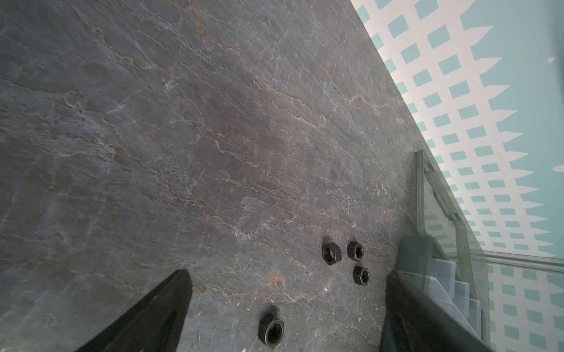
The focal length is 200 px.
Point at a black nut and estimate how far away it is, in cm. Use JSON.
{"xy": [271, 325], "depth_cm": 17.4}
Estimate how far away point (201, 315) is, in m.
0.15
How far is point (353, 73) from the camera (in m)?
0.34
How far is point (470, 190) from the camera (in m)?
0.59
